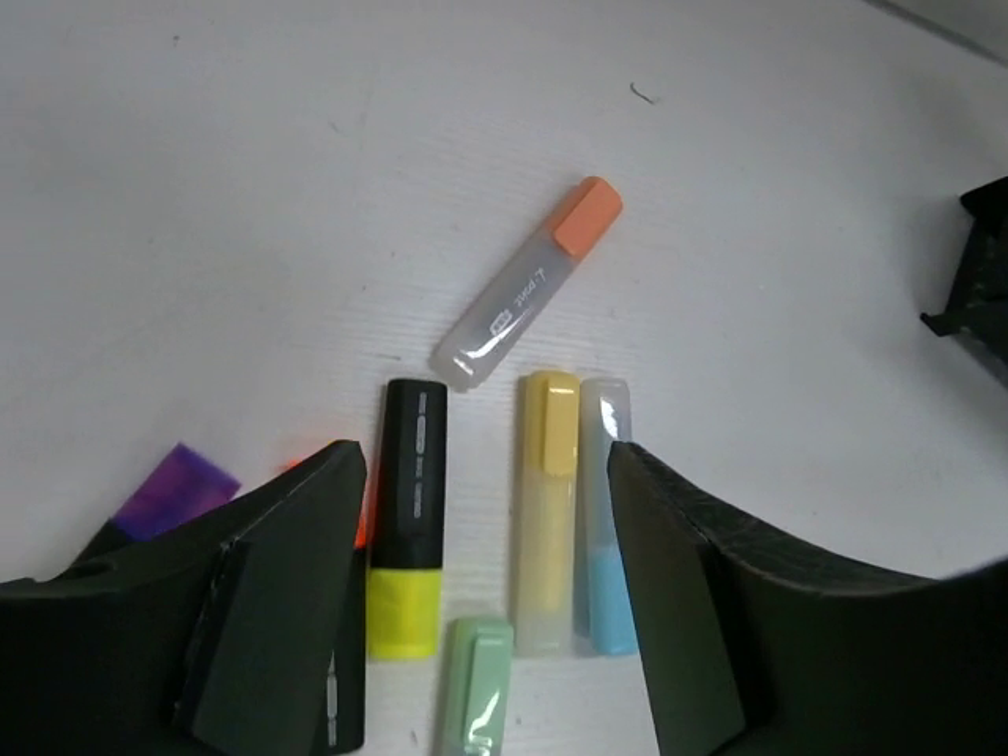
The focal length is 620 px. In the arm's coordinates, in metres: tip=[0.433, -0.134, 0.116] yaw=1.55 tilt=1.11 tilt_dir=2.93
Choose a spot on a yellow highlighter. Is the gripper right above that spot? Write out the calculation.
Yellow highlighter: at (544, 602)
Going straight down, the gripper lands at: (405, 470)
Offset right in the picture ~ 0.062 m
Offset up in the picture ~ -0.053 m
Picture right, in the arm's axes = (cos(yaw), sin(yaw)) = (cos(1.55), sin(1.55)) = (0.021, 1.000)
Picture up, in the arm's axes = (-sin(yaw), cos(yaw)) = (-1.000, 0.021)
Move = offset right * picture right + offset up * picture up = 0.062 * (0.021, 1.000) + (-0.053) * (-1.000, 0.021) = (0.054, 0.061) m
Goal = tip + move = (0.433, -0.134) + (0.054, 0.061) = (0.487, -0.073) m
Distance to move = sqrt(0.054**2 + 0.061**2) = 0.081 m
Lined up (within 0.02 m)? 0.081 >= 0.02, so no
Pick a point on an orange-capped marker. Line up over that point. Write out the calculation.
Orange-capped marker: at (481, 339)
Going straight down, the gripper lands at: (405, 470)
Offset right in the picture ~ 0.032 m
Offset up in the picture ~ 0.055 m
Picture right, in the arm's axes = (cos(yaw), sin(yaw)) = (cos(1.55), sin(1.55)) = (0.021, 1.000)
Picture up, in the arm's axes = (-sin(yaw), cos(yaw)) = (-1.000, 0.021)
Move = offset right * picture right + offset up * picture up = 0.032 * (0.021, 1.000) + 0.055 * (-1.000, 0.021) = (-0.054, 0.033) m
Goal = tip + move = (0.433, -0.134) + (-0.054, 0.033) = (0.379, -0.101) m
Distance to move = sqrt((-0.054)**2 + 0.033**2) = 0.063 m
Lined up before the move (within 0.02 m)? 0.063 >= 0.02, so no
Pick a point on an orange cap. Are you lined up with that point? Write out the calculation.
Orange cap: at (586, 213)
Going straight down, the gripper lands at: (405, 470)
Offset right in the picture ~ 0.078 m
Offset up in the picture ~ 0.115 m
Picture right, in the arm's axes = (cos(yaw), sin(yaw)) = (cos(1.55), sin(1.55)) = (0.021, 1.000)
Picture up, in the arm's axes = (-sin(yaw), cos(yaw)) = (-1.000, 0.021)
Move = offset right * picture right + offset up * picture up = 0.078 * (0.021, 1.000) + 0.115 * (-1.000, 0.021) = (-0.113, 0.080) m
Goal = tip + move = (0.433, -0.134) + (-0.113, 0.080) = (0.320, -0.054) m
Distance to move = sqrt((-0.113)**2 + 0.080**2) = 0.138 m
Lined up (within 0.02 m)? 0.138 >= 0.02, so no
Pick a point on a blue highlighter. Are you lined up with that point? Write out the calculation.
Blue highlighter: at (604, 394)
Going straight down, the gripper lands at: (405, 470)
Offset right in the picture ~ 0.087 m
Offset up in the picture ~ 0.035 m
Picture right, in the arm's axes = (cos(yaw), sin(yaw)) = (cos(1.55), sin(1.55)) = (0.021, 1.000)
Picture up, in the arm's axes = (-sin(yaw), cos(yaw)) = (-1.000, 0.021)
Move = offset right * picture right + offset up * picture up = 0.087 * (0.021, 1.000) + 0.035 * (-1.000, 0.021) = (-0.033, 0.088) m
Goal = tip + move = (0.433, -0.134) + (-0.033, 0.088) = (0.400, -0.046) m
Distance to move = sqrt((-0.033)**2 + 0.088**2) = 0.094 m
Lined up (within 0.02 m)? 0.094 >= 0.02, so no
